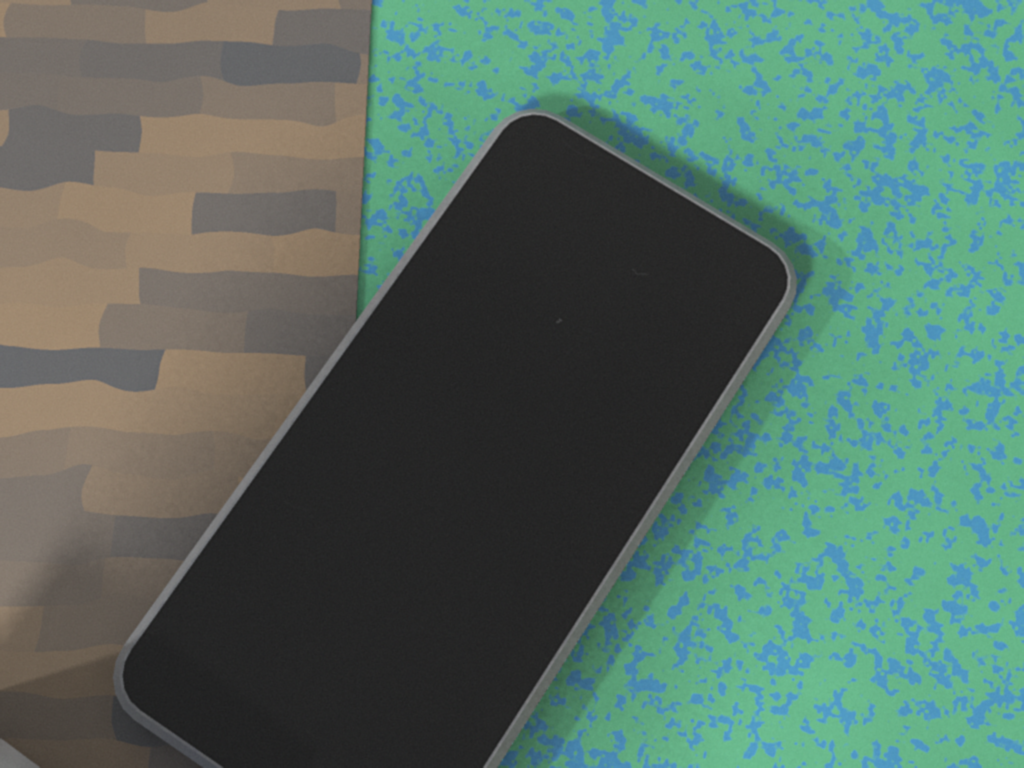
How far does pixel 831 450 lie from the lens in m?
0.31

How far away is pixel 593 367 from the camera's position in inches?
12.10

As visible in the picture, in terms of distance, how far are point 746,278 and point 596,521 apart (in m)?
0.06

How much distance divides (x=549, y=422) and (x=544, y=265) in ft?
0.10

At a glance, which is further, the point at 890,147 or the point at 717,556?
the point at 890,147

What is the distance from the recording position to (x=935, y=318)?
0.32 metres

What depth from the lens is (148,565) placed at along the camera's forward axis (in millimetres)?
304

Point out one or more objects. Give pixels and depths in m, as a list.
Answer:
- phone [462,470]: 0.301 m

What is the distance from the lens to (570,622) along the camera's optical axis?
0.29 meters

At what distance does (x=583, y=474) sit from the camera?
0.30 m

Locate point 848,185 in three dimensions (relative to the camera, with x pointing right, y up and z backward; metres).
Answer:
(0.068, 0.040, -0.328)

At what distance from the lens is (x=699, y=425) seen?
30.4 cm

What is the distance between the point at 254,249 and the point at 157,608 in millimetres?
74

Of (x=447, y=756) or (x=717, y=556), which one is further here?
(x=717, y=556)

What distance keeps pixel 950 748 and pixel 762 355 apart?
3.22 inches

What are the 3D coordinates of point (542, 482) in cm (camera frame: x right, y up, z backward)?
(0.6, -1.8, -30.1)

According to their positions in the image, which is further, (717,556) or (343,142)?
(343,142)

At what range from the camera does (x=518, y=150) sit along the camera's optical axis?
1.048 feet
